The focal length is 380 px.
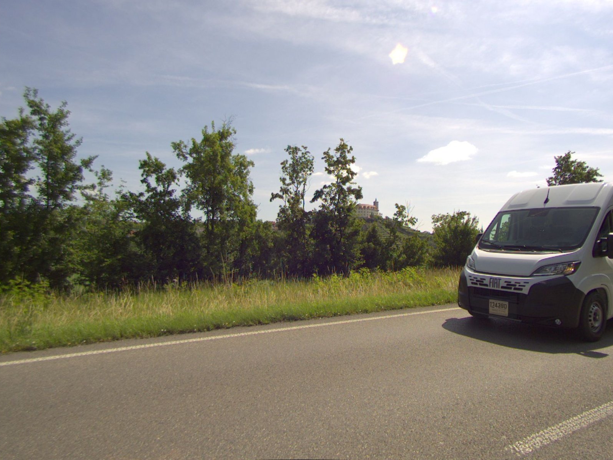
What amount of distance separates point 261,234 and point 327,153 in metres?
8.84

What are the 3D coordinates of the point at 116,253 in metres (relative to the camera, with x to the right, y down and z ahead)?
(-10.10, 1.23, 19.96)

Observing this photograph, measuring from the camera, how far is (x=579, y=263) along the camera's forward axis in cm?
637

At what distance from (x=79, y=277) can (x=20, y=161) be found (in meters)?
6.02

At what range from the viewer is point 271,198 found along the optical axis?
86.7 feet

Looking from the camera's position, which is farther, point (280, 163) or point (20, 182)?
point (280, 163)

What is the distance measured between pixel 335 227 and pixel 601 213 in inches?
750

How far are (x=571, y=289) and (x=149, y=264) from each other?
58.6 ft

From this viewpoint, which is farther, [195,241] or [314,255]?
[314,255]

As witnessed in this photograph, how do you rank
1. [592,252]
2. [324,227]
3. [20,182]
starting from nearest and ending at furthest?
[592,252] < [20,182] < [324,227]

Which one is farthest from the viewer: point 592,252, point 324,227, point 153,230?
point 324,227

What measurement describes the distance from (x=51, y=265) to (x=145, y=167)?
6.82m

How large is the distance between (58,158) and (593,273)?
18.4 metres

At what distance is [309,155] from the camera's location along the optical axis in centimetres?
2937

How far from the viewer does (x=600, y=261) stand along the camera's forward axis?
20.2ft

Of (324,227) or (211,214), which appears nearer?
(211,214)

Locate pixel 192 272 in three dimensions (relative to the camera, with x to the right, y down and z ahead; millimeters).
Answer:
(-6145, 2180, 20173)

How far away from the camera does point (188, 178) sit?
870 inches

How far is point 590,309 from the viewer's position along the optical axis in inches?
236

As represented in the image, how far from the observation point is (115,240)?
18.4 m

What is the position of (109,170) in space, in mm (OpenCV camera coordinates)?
(-12134, -3533, 23148)

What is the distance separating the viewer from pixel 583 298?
6104mm

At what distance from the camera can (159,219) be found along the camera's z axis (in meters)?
19.2
